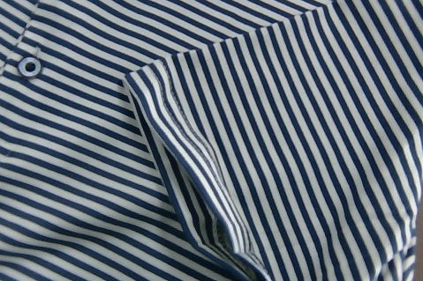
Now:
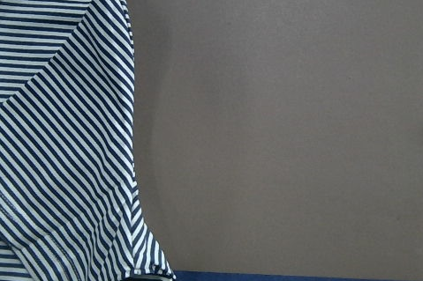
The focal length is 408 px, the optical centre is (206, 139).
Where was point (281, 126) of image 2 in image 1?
out of view
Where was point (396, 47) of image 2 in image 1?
out of view
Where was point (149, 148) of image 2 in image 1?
out of view
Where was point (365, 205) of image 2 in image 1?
out of view
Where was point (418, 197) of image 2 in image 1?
out of view
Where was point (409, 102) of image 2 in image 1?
out of view
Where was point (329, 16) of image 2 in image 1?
out of view
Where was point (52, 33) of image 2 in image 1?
out of view
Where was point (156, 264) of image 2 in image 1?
out of view
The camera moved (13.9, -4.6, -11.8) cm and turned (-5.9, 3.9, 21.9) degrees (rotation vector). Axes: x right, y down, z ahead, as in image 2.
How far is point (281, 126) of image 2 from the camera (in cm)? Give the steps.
Match in image 1: out of view, so can't triangulate
Estimated depth ~ 32.3 cm
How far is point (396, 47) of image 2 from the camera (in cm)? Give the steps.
Match in image 1: out of view, so can't triangulate
Estimated depth ~ 33.1 cm
